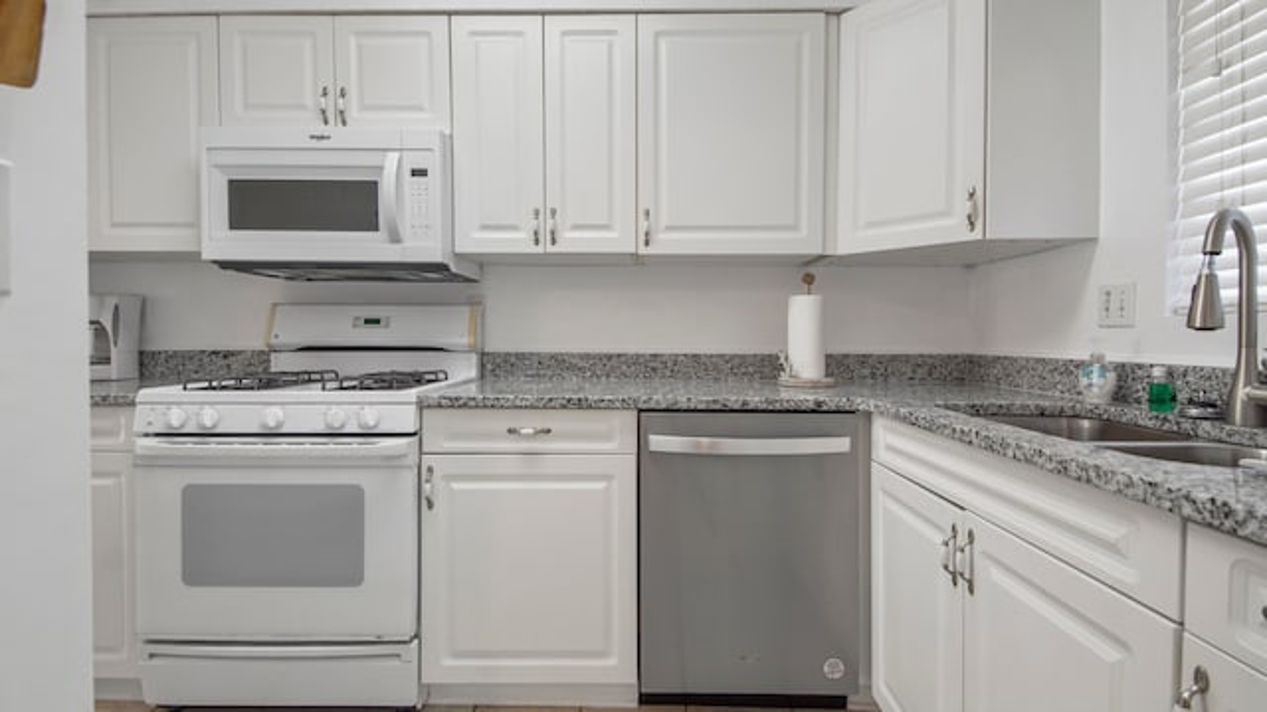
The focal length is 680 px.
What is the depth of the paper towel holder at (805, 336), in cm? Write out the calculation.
Edge pixels: (803, 272), (815, 386)
Physical size ≈ 36.3 cm
Size in pixels = √((815 - 803)² + (386 - 272)²) = 115 px
Depth = focal length · physical size / size in pixels = 680 · 36.3 / 115 = 214.6 cm
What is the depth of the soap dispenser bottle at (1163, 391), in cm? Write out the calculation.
Edge pixels: (1161, 365), (1161, 413)
Physical size ≈ 10.3 cm
Size in pixels = 413 - 365 = 48 px
Depth = focal length · physical size / size in pixels = 680 · 10.3 / 48 = 145.9 cm
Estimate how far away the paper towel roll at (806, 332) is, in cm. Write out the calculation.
Edge pixels: (803, 294), (806, 380)
Physical size ≈ 27.0 cm
Size in pixels = √((806 - 803)² + (380 - 294)²) = 86 px
Depth = focal length · physical size / size in pixels = 680 · 27.0 / 86 = 213.5 cm
